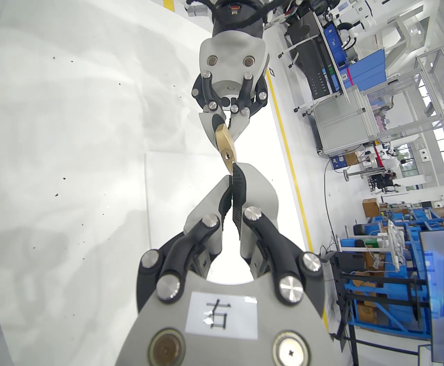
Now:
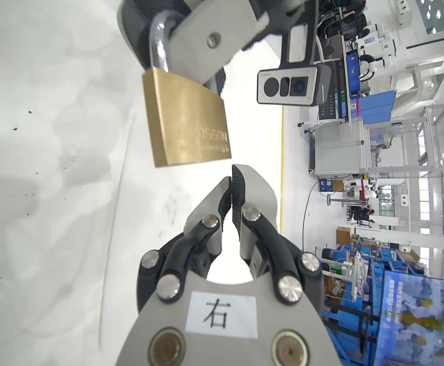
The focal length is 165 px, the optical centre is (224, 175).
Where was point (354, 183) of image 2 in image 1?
[368, 152]
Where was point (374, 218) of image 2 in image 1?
[399, 181]
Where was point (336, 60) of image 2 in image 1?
[315, 37]
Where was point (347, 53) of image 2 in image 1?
[324, 27]
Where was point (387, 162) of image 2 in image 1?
[395, 122]
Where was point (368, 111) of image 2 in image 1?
[361, 77]
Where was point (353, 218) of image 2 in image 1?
[376, 187]
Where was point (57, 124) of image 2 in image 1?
[89, 183]
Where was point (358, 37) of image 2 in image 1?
[330, 8]
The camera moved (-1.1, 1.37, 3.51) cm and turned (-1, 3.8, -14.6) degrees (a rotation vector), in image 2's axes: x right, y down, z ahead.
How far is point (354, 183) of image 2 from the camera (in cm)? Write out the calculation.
In image 1: (368, 152)
Lens distortion: too large to triangulate
Depth by eye: about 363.1 cm
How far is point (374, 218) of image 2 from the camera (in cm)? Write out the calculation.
In image 1: (399, 181)
Lens distortion: too large to triangulate
Depth by eye: about 577.0 cm
